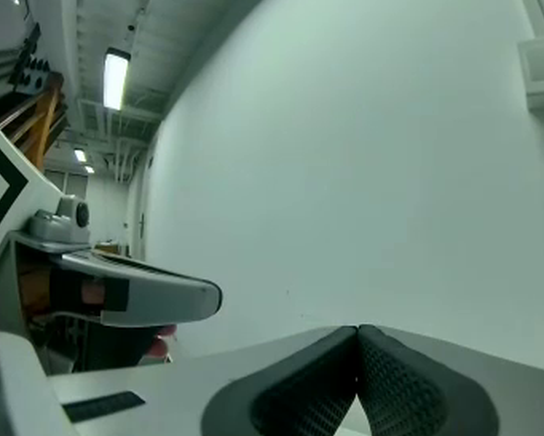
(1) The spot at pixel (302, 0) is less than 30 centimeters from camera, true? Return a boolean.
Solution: false
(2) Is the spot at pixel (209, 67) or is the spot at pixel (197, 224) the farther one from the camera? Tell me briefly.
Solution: The spot at pixel (209, 67) is further.
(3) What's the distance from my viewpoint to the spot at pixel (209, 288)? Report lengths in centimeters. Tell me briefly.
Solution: Maybe 16.8 centimeters.
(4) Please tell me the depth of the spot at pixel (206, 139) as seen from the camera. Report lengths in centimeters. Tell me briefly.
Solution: Around 122.8 centimeters.
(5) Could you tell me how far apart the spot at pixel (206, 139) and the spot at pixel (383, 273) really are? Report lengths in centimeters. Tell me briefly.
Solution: Estimated: 111.5 centimeters.
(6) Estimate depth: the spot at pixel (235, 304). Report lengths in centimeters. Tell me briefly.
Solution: About 81.2 centimeters.
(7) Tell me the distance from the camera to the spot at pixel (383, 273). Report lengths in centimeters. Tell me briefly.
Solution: Somewhere near 36.2 centimeters.
